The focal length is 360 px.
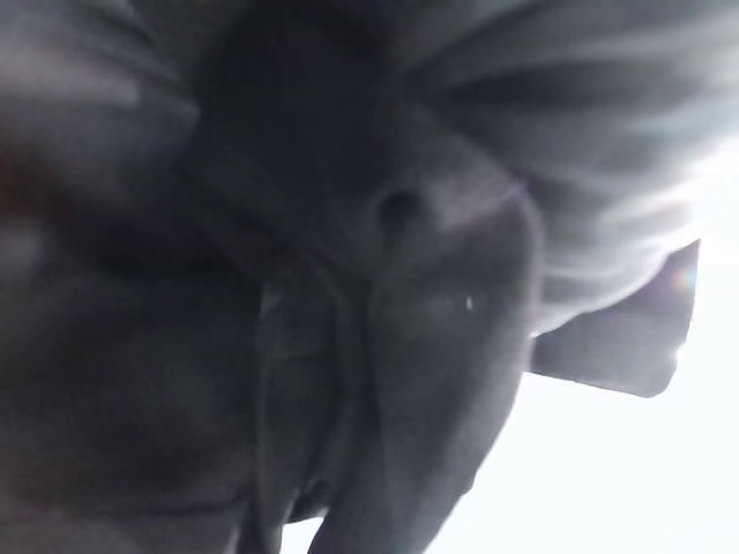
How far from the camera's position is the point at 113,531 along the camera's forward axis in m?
0.077

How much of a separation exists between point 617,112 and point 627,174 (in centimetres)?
1.3

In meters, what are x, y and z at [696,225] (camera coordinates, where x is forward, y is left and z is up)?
(0.083, -0.074, 0.017)

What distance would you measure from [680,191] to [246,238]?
0.094 m

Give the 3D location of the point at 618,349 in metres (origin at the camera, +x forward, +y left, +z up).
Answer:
(0.169, -0.112, -0.024)

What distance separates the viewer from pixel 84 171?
0.077 m

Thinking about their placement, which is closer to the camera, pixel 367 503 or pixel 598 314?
pixel 367 503

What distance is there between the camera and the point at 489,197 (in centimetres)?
7.3

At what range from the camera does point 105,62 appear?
7.3 centimetres

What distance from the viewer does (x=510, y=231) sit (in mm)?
75

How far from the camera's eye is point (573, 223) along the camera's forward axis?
77 millimetres

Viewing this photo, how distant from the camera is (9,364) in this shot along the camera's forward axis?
0.075 m

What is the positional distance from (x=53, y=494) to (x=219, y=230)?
65 mm

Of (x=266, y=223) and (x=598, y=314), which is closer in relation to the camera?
(x=266, y=223)

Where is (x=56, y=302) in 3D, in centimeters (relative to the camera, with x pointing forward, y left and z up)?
(7.9, 7.0, -0.1)

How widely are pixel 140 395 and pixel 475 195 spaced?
0.084m

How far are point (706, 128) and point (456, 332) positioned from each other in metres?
0.060

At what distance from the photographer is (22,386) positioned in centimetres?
7.5

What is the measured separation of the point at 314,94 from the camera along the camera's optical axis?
0.068 metres

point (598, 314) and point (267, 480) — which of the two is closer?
point (267, 480)
